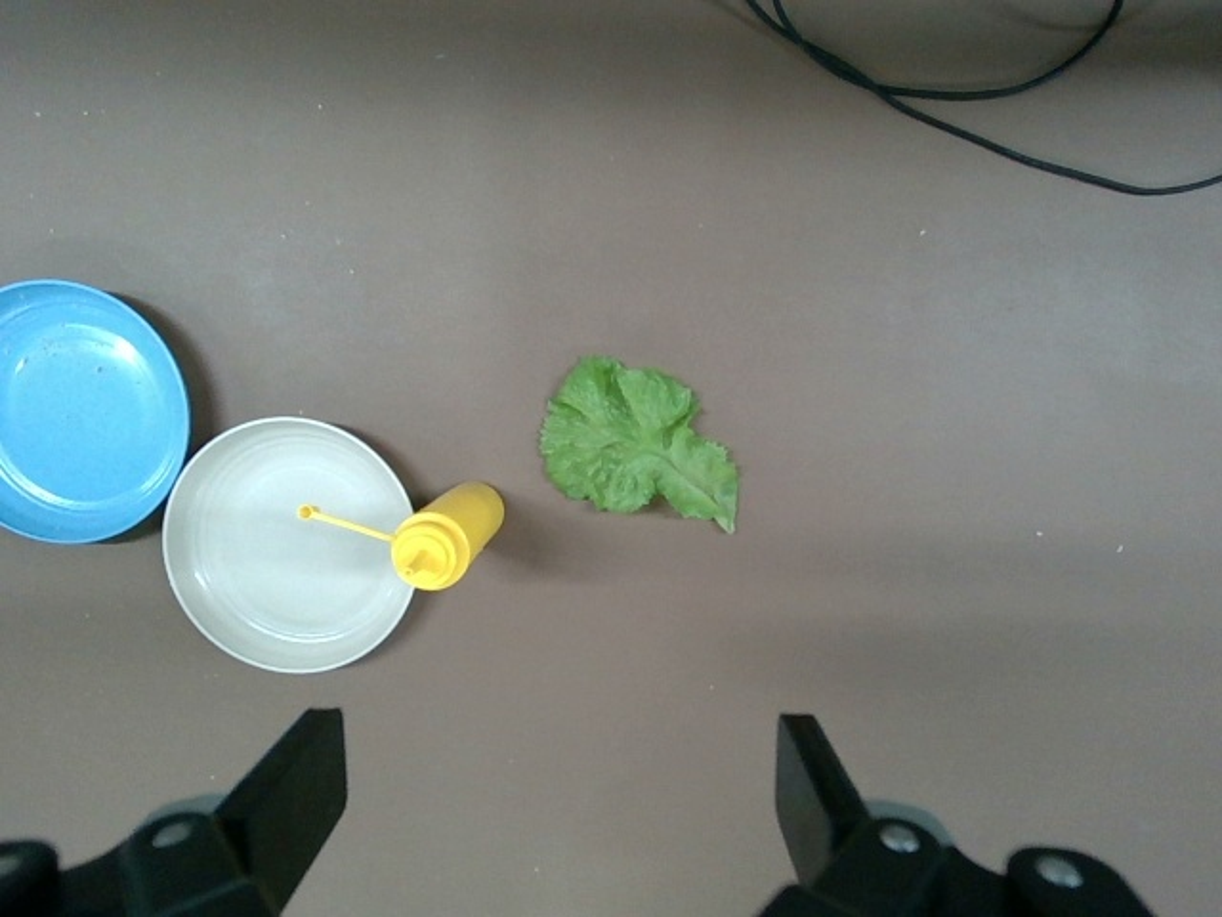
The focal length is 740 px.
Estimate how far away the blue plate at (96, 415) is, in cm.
55.6
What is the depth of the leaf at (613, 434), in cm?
56.0
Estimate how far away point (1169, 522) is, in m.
0.571
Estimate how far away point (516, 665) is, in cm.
59.1
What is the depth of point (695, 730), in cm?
59.5
